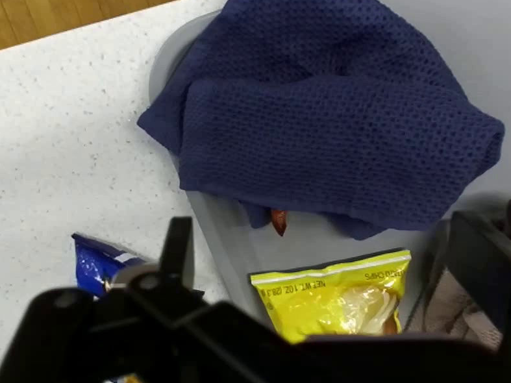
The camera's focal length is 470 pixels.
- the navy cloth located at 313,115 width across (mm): 199
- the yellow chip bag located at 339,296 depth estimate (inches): 15
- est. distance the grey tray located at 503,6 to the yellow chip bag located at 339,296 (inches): 10
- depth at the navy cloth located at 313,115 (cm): 31
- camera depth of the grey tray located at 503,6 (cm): 32
